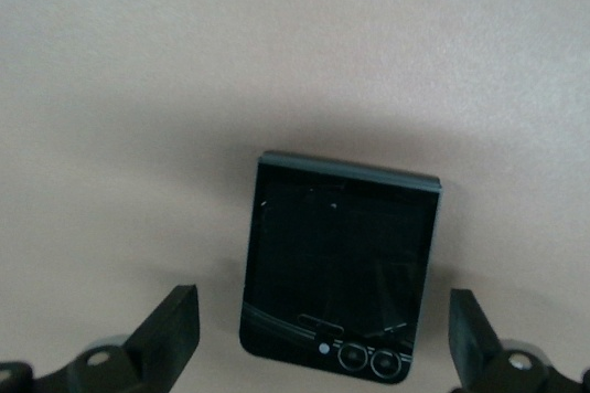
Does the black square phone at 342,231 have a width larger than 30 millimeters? yep
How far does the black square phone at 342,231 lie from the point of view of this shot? 165 millimeters
